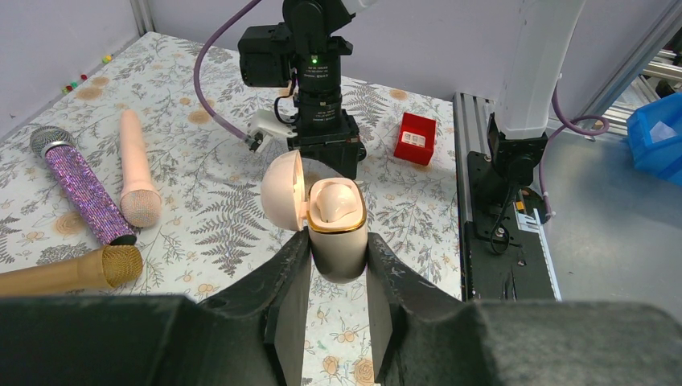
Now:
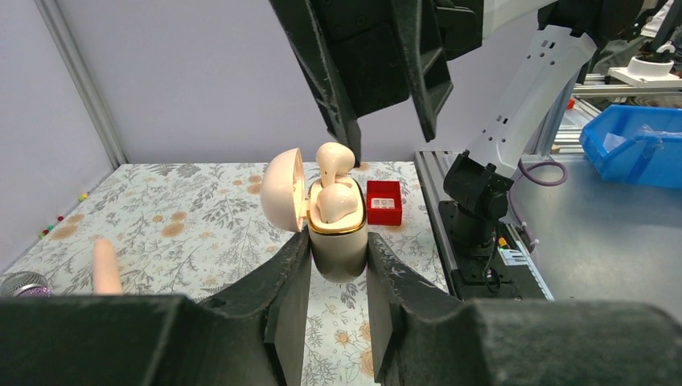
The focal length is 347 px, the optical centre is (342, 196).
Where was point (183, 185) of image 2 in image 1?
[213, 71]
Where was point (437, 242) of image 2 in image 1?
[459, 192]
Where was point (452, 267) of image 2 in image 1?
[467, 218]
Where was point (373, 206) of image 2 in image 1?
[404, 139]
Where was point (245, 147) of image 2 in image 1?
hidden
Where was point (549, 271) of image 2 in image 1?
[557, 244]
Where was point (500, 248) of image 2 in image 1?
[517, 211]
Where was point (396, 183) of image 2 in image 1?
[431, 122]
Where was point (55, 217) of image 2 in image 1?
[78, 74]
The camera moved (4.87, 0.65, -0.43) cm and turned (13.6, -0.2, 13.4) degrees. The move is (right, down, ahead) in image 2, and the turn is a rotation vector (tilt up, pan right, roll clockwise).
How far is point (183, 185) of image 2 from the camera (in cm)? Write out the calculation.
Same point in image 1: (213, 71)
Lens distortion: small
Corrected for the turn = (213, 71) rotated by (-13.6, 0.2, -13.4) degrees = (205, 189)
Shift in x = 205 - 183 = 22 px
Pixels from centre = 205 - 342 = -137 px
Depth = (focal length * move right - pixels from centre * move ahead) / shift = (347 * 4.87 - (-137) * (-0.43)) / 22 = (1689.89 - 58.91) / 22 = 1630.98 / 22 = 74.1 cm
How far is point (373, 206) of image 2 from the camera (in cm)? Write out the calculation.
Same point in image 1: (404, 139)
Lens distortion: small
Corrected for the turn = (404, 139) rotated by (-13.6, 0.2, -13.4) degrees = (399, 208)
Shift in x = 399 - 373 = 26 px
Pixels from centre = 399 - 342 = 57 px
Depth = (focal length * move right - pixels from centre * move ahead) / shift = (347 * 4.87 - 57 * (-0.43)) / 26 = (1689.89 - (-24.51)) / 26 = 1714.4 / 26 = 65.9 cm
